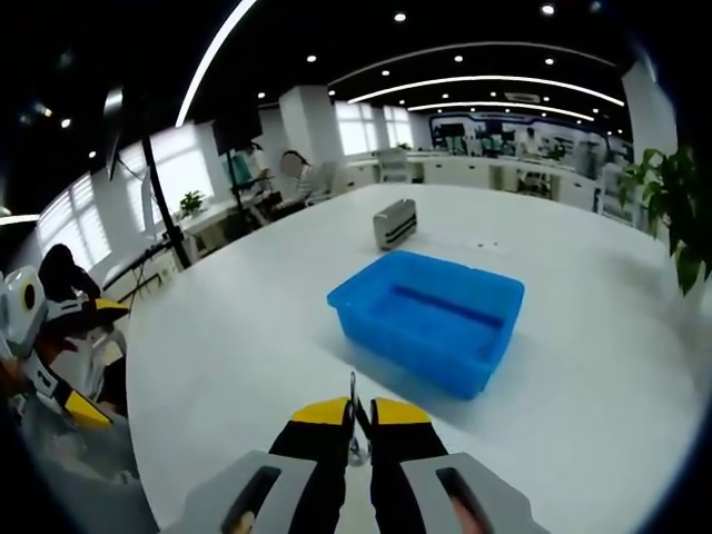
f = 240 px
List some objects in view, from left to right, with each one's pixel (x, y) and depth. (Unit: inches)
1. green leafy plant: [191, 204], 91.0 in
2. white desk: [205, 223], 66.9 in
3. computer monitor: [236, 130], 52.8 in
4. office chair: [322, 177], 83.3 in
5. office chair: [393, 162], 105.4 in
6. gray box: [396, 223], 16.0 in
7. computer monitor: [447, 130], 173.6 in
8. blue plastic bin: [450, 325], 9.3 in
9. computer monitor: [494, 127], 148.6 in
10. white desk: [510, 184], 120.4 in

